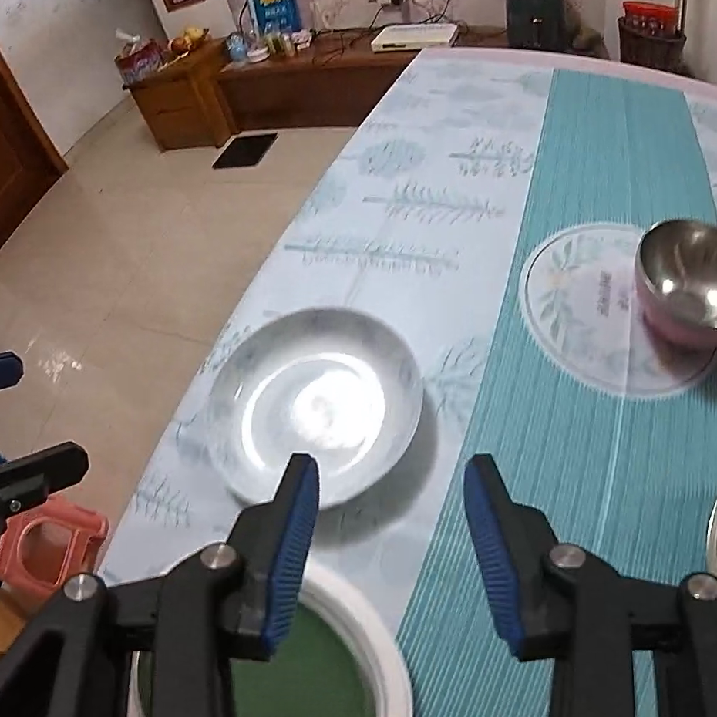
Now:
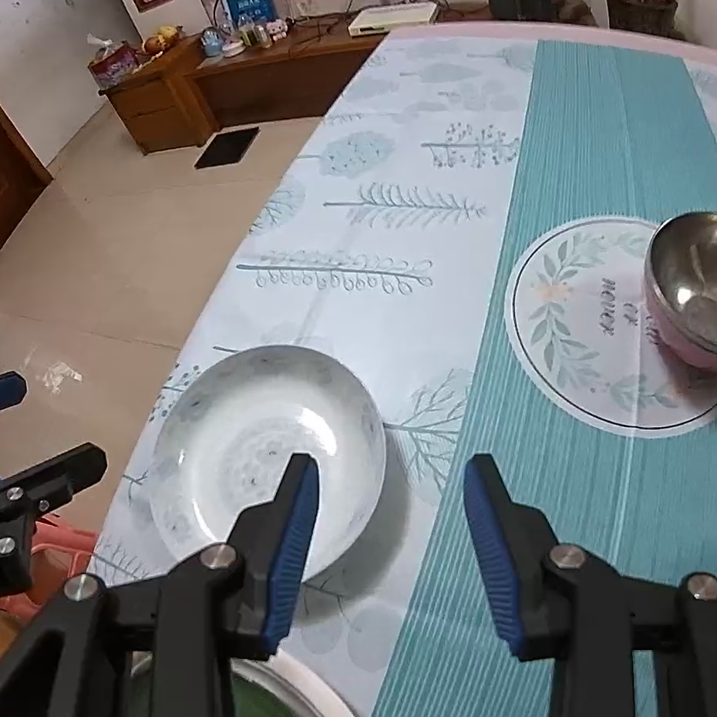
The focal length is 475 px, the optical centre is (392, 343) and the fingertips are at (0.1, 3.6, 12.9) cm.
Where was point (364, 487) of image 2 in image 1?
[400, 424]
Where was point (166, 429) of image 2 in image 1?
[221, 376]
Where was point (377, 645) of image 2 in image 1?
[406, 565]
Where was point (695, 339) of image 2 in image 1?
[676, 319]
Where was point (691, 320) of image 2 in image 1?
[674, 306]
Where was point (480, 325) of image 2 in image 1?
[498, 303]
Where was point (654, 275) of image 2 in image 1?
[644, 268]
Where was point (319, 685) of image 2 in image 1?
[353, 599]
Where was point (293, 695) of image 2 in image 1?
[327, 610]
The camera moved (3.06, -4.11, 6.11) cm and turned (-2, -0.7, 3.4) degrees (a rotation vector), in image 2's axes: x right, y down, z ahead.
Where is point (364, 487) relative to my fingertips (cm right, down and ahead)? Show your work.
In image 1: (400, 424)
Lens distortion: small
With the camera's turn undone = (400, 424) rotated by (2, 0.7, -3.4) degrees = (410, 406)
Disparity in y = 406 − 487 = -81 px
Pixels from centre = 406 − 343 = 63 px
Depth = (focal length × move down − pixels from centre × move ahead) ÷ disparity = (475 × (-4.11) − 63 × 6.11) ÷ (-81) = (-1952.25 − 384.93) ÷ (-81) = -2337.18 ÷ (-81) = 28.9 cm
Right of the camera ≈ -1.8 cm
Down from the camera ≈ 9.1 cm
From the fingertips = (right, down, depth) − fingertips = (-1.8, 9.1, 28.9) − (0.1, 3.6, 12.9) = (-1.9, 5.5, 16.0) cm
Would the fingertips close on that exact spot? no
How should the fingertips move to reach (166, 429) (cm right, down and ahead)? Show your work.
In image 1: (221, 376)
Lens distortion: too large to triangulate
Estimated depth ≈ 31.9 cm
Right of the camera ≈ -16.7 cm
Down from the camera ≈ 6.3 cm
From the fingertips = (right, down, depth) − fingertips = (-16.7, 6.3, 31.9) − (0.1, 3.6, 12.9) = (-16.8, 2.7, 19.0) cm
Would the fingertips close on that exact spot? no
